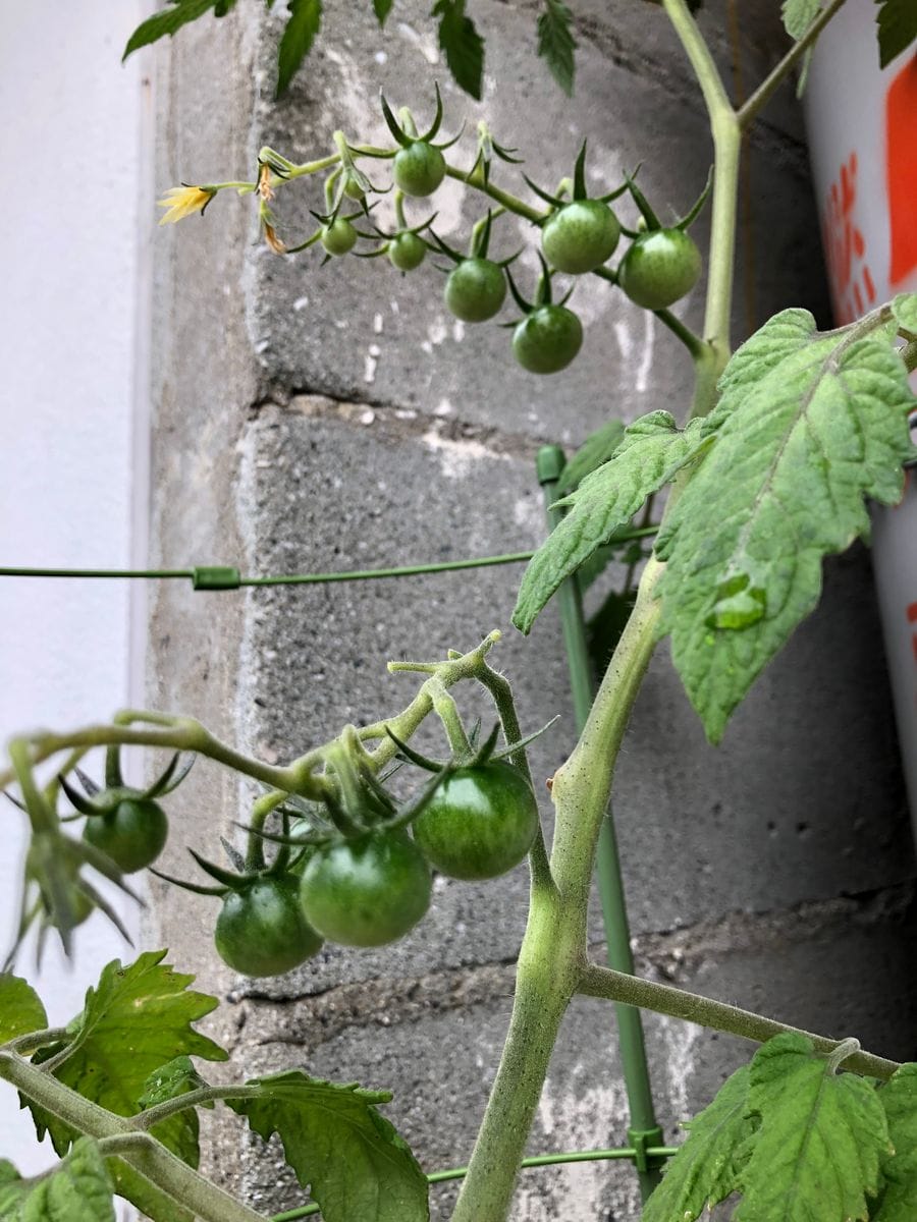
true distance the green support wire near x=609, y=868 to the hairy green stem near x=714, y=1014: 16 cm.
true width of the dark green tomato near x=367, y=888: 2 cm.
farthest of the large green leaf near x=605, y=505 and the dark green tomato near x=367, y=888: The large green leaf.
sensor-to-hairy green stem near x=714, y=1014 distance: 39 cm.
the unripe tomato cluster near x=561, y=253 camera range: 46 cm.
